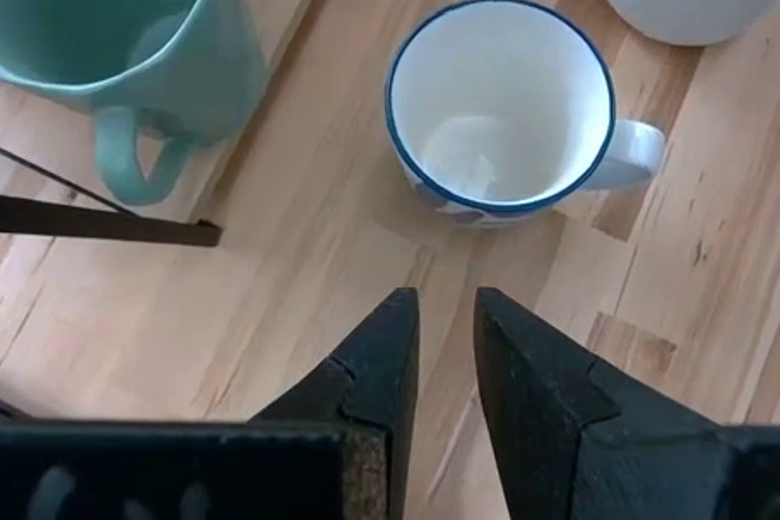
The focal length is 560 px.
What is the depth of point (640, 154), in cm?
21.0
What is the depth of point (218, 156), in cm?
26.8
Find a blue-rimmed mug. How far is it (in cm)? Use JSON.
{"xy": [500, 106], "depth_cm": 28.8}
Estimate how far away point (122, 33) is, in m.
0.255
